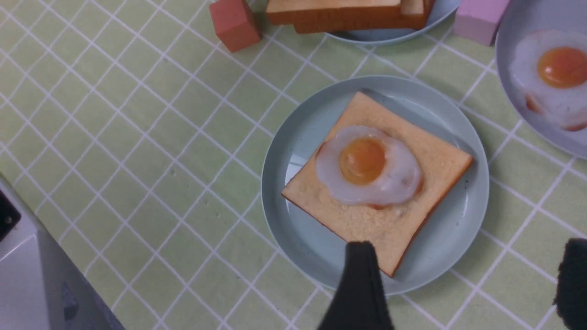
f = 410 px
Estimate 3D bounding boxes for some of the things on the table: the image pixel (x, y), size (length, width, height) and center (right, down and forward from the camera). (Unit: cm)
1. gray plate: [451, 229], [18.5, 18.1, 1.7], [6.4, 1.2, 35.5] cm

